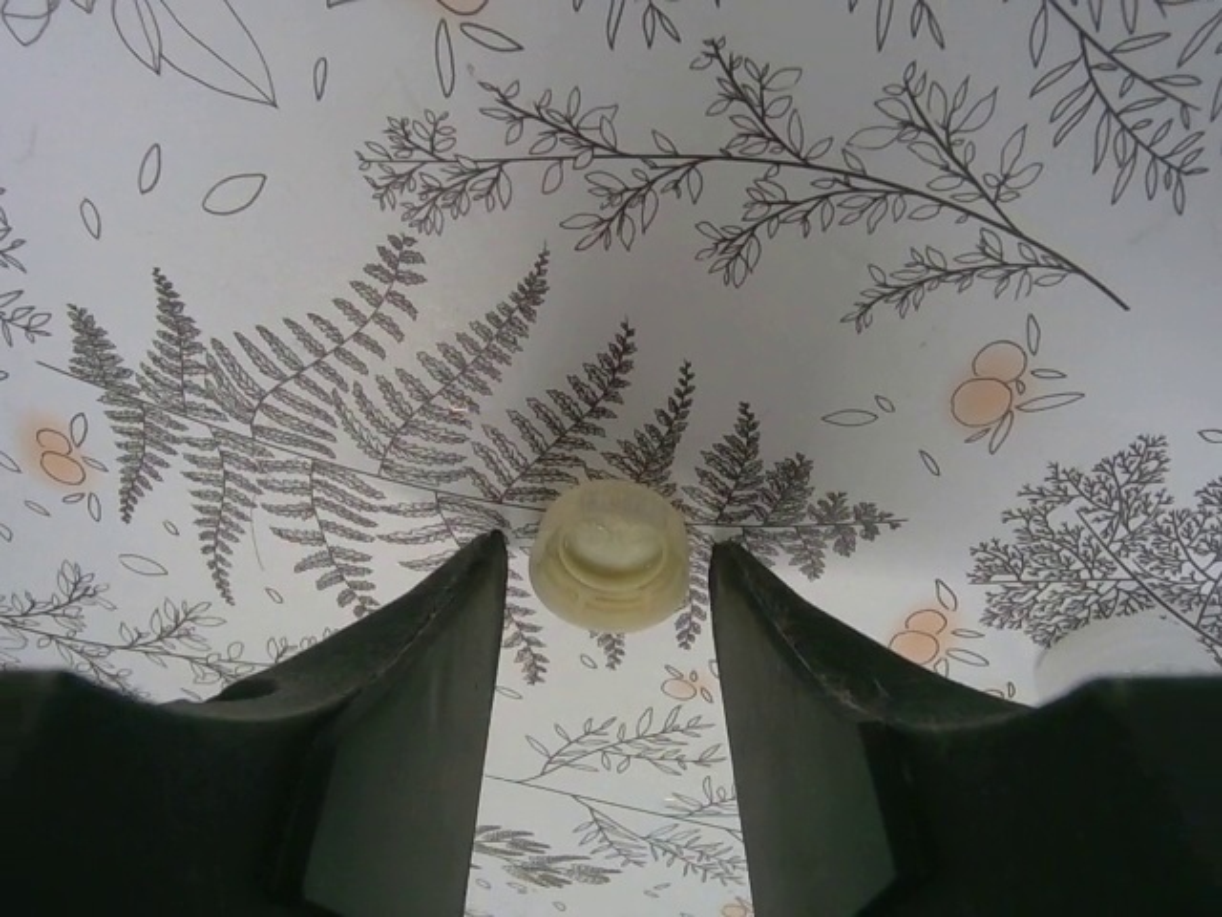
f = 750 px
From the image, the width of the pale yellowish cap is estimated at 0.031 m.
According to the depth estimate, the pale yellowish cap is 0.153 m from the camera.
